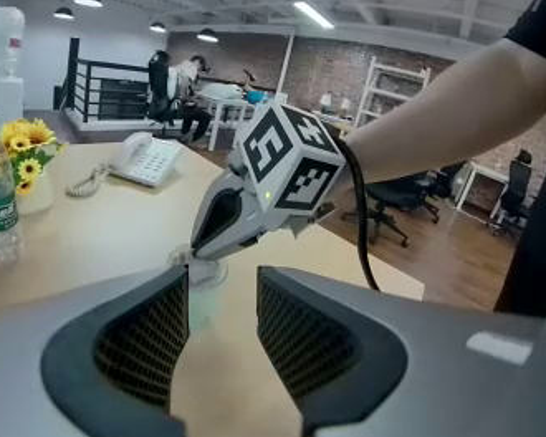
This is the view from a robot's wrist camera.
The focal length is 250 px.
Let me know the depth of the spot at pixel x=161, y=232. In millimetres, please. ~478mm.
Camera distance of the cup @ x=201, y=293, in millimetres? ~288mm.
So how far away from us is the spot at pixel x=184, y=131 in this picture, in millimetres? ~3104mm.
Estimate the distance that separates the spot at pixel x=65, y=224 and the cup @ x=201, y=293. In millimetres, please. ~327mm.
Estimate the distance from the camera to the spot at pixel x=167, y=307. In millimetres, please. ~85mm.
Measure the spot at pixel x=161, y=232 to the spot at pixel x=196, y=25, straight line. In millimetres, please. ~6307mm.
depth of the spot at pixel x=434, y=48
In millimetres, please. ~3589mm.
What distance separates the spot at pixel x=154, y=297 from the camera, in millimetres? ~75mm.
